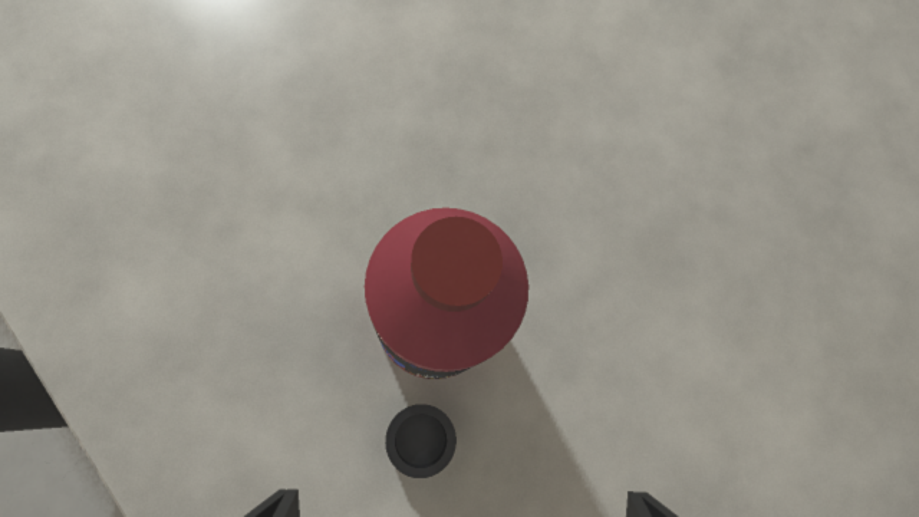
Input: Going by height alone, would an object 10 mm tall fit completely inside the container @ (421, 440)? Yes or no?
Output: yes
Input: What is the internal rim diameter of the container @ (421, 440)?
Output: 26 mm
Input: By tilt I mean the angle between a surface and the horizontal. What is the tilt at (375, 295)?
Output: 55 deg
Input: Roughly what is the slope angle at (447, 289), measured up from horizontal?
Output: 0 deg
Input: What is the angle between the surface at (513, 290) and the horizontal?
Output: 55 deg
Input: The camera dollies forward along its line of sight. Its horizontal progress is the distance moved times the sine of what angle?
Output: 15 deg
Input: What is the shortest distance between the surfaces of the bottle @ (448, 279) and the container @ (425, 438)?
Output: 13 mm
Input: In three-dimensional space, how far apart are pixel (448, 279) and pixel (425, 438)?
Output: 149 mm
